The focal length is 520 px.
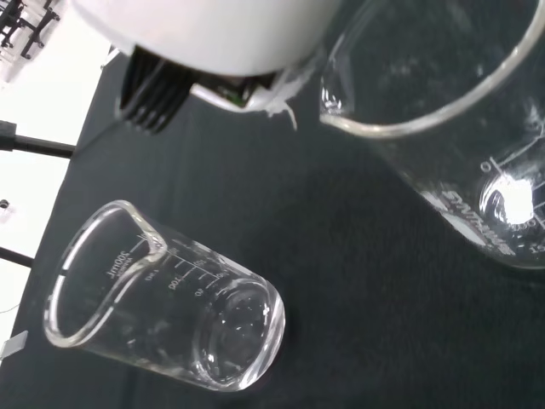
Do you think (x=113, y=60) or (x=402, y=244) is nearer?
(x=402, y=244)

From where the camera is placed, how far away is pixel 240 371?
0.27 meters

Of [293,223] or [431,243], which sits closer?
[431,243]

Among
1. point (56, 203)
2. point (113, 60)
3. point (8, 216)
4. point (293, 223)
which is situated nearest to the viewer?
point (293, 223)

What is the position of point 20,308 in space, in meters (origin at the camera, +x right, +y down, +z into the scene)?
(-0.258, 0.105, 0.533)

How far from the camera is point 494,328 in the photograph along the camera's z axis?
0.20 metres

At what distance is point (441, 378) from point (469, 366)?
12 mm

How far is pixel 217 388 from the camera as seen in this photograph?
0.27 metres

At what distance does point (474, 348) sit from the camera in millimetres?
198

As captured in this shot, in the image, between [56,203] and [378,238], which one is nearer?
[378,238]

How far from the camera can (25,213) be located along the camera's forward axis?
3.69m

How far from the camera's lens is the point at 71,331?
234 millimetres

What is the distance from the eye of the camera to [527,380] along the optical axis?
0.592ft

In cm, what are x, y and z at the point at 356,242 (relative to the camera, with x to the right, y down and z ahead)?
(4.1, 1.9, 26.3)

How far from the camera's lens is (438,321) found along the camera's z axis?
0.21 meters

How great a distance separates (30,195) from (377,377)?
12.946 feet

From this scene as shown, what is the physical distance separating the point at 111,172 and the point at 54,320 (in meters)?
0.32

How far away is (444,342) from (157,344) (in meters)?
0.12

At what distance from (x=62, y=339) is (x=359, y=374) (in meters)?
0.13

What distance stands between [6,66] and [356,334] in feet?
23.16

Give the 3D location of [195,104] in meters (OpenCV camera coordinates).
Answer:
(-0.072, -0.092, 0.473)

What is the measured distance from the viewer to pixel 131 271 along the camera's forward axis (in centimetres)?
21.0

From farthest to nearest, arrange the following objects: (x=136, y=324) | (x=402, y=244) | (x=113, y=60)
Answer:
1. (x=113, y=60)
2. (x=402, y=244)
3. (x=136, y=324)
